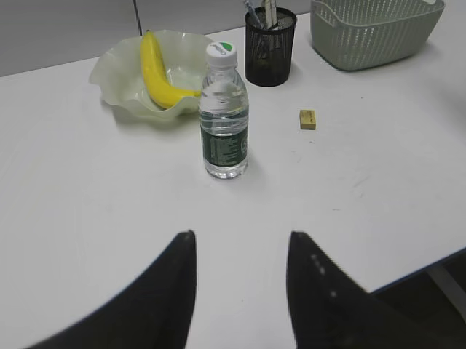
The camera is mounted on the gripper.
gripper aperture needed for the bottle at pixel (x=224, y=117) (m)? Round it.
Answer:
0.05 m wide.
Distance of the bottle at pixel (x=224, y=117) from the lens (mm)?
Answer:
381 mm from the camera.
